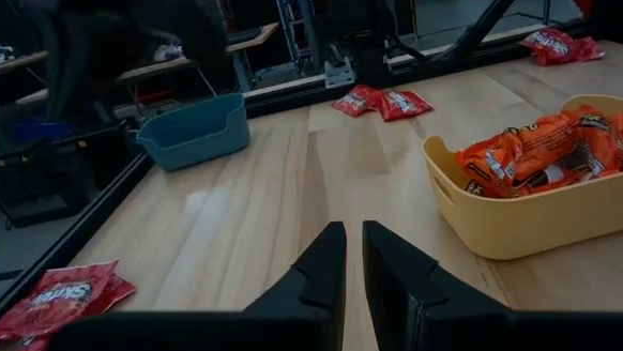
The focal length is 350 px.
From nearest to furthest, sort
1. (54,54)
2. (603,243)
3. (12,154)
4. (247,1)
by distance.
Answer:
1. (603,243)
2. (54,54)
3. (12,154)
4. (247,1)

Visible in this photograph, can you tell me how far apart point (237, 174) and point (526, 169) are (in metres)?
0.32

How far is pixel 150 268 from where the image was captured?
1.043ft

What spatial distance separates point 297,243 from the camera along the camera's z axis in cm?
29.8

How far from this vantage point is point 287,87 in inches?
25.84

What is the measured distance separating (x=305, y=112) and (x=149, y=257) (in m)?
0.33

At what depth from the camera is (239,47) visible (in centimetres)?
216.9

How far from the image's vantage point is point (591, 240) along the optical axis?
225 mm

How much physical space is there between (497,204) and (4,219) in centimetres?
344.3

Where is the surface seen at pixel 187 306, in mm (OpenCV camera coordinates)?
(-95, 100, 265)

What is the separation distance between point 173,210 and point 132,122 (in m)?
2.12

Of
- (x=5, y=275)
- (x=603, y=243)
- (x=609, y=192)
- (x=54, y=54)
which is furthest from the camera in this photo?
(x=5, y=275)

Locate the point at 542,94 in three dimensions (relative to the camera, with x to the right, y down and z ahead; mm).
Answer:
(286, -100, 422)

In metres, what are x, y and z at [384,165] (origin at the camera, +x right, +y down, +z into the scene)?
(0.078, -0.011, 0.370)

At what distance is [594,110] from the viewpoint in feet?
0.74

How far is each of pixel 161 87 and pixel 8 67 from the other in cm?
117.2

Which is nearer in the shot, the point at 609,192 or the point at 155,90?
the point at 609,192

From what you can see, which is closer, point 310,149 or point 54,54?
point 54,54

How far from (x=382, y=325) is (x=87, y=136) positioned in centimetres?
247.6

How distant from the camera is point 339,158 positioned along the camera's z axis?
40.7 centimetres

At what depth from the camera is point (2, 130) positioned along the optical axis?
2.70 metres

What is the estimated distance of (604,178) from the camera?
0.611 feet
